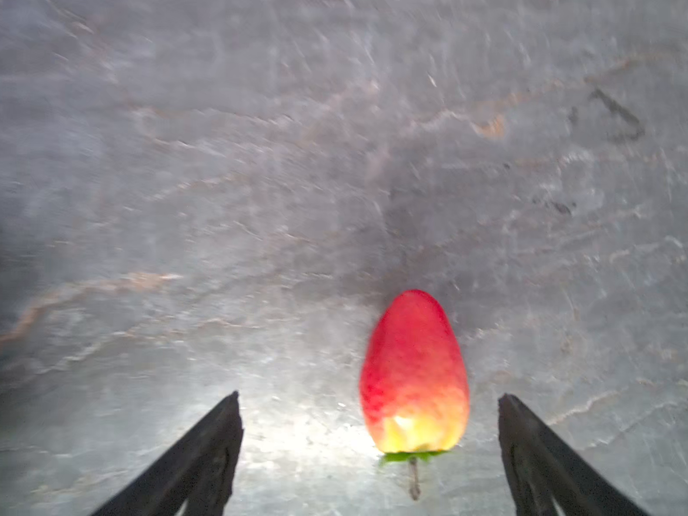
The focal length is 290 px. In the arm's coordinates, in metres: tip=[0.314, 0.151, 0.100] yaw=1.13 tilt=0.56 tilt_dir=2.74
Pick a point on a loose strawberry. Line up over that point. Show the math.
Loose strawberry: at (414, 373)
Where the gripper would land: (366, 363)
Gap right in the image ≈ 0.023 m
Gap up in the image ≈ -0.002 m
Image right, in the arm's axes = (cos(yaw), sin(yaw)) = (cos(1.13), sin(1.13)) = (0.427, 0.904)
Image up, in the arm's axes = (-sin(yaw), cos(yaw)) = (-0.904, 0.427)
Move = gap right * image right + gap up * image up = 0.023 * (0.427, 0.904) + (-0.002) * (-0.904, 0.427) = (0.012, 0.020) m
New position = tip + move = (0.314, 0.151) + (0.012, 0.020) = (0.326, 0.171) m
Distance to move = sqrt(0.012^2 + 0.020^2) = 0.023 m
Lined up already (within 0.02 m)? 0.023 >= 0.02, so no
